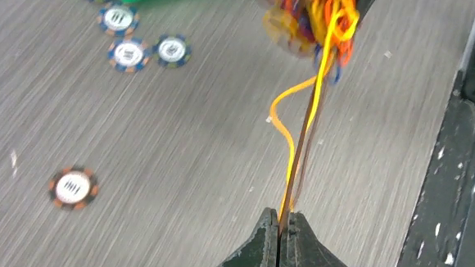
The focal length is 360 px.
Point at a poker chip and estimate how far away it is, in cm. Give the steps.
Position in the image: (74, 182)
Edge pixels: (68, 168), (79, 209)
Size in pixels = √((79 − 68)² + (209 − 168)²) = 42 px
True size ≈ 4.0 cm
Distance = focal length × true size / size in pixels = 360 × 4.0 / 42 = 34.3 cm
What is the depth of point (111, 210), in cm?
32.4
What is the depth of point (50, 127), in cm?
33.1
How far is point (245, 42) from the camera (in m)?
0.407
